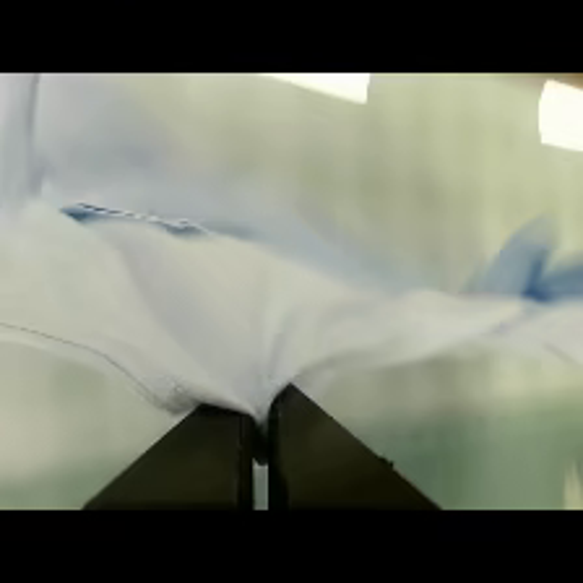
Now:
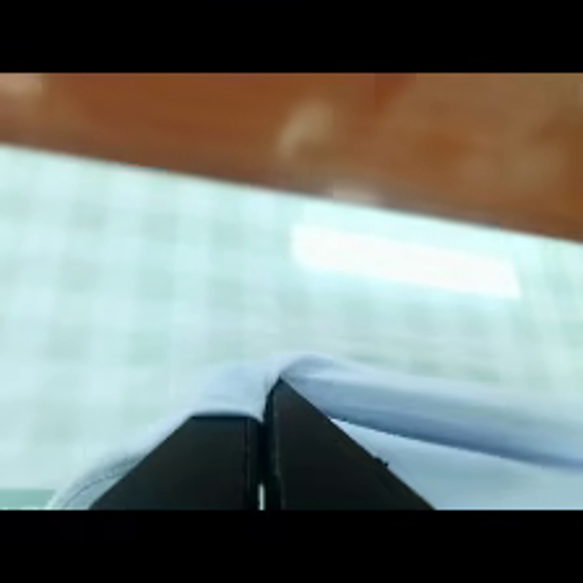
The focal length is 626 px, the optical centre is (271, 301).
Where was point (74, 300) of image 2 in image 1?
out of view
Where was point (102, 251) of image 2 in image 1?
out of view
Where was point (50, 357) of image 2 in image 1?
out of view
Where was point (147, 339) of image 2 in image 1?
out of view
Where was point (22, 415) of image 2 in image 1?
out of view
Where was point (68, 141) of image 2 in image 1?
out of view
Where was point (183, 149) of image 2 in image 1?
out of view
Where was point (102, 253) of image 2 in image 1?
out of view
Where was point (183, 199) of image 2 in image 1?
out of view
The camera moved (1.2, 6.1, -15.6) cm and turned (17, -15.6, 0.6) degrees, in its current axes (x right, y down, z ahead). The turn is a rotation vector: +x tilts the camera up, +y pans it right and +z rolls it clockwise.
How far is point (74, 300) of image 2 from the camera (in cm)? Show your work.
Match in image 1: out of view, so can't triangulate
Depth by eye ≈ 60.8 cm
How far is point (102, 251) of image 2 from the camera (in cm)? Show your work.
Match in image 1: out of view, so can't triangulate
Depth by eye ≈ 64.4 cm
